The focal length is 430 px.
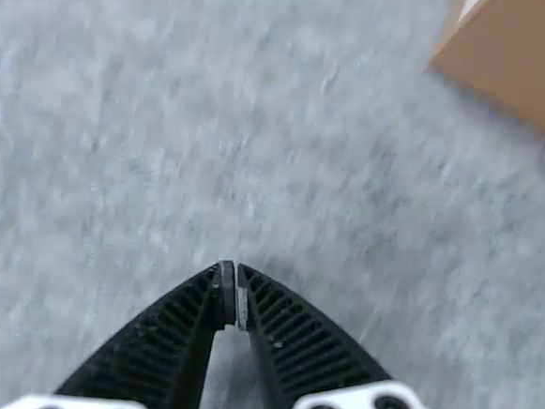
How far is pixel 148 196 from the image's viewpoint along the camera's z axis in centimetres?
15.2

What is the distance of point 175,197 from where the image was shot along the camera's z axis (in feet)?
0.508

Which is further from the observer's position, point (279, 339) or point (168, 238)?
point (168, 238)

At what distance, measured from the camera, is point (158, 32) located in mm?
173

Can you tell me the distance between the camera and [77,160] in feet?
0.495

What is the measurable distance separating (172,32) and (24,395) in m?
0.141

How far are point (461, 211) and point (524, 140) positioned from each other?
50 millimetres

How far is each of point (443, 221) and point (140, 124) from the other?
12.6 centimetres

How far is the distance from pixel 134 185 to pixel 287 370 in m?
0.094

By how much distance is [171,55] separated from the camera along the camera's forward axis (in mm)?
171

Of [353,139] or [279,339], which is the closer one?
[279,339]

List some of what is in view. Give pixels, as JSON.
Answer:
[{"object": "box", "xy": [517, 49]}]

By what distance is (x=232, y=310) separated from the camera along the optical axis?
0.119 meters

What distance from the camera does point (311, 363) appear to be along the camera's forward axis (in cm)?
8.8

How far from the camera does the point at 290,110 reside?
0.175 metres

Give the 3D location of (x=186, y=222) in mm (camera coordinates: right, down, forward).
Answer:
(-31, 7, 153)

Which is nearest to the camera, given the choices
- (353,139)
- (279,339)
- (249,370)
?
(279,339)

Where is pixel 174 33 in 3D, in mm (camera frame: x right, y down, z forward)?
(-40, -71, 175)
